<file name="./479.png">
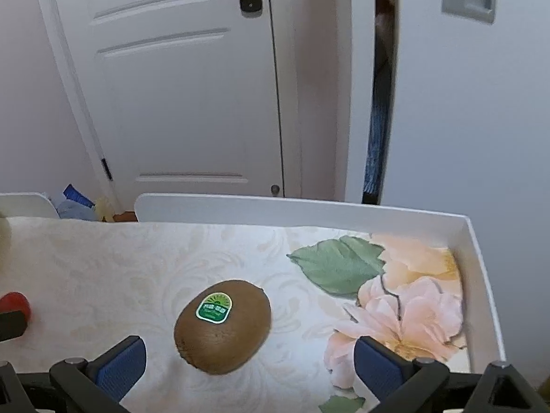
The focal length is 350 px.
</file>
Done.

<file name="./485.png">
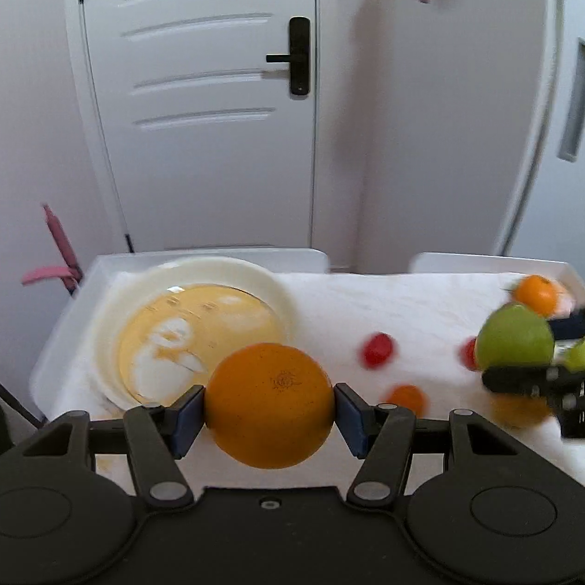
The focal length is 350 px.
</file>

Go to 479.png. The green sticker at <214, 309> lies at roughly 19.4 cm from the camera.
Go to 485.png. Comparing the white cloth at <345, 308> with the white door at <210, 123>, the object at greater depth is the white door.
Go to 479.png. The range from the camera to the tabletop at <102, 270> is 27.6 cm.
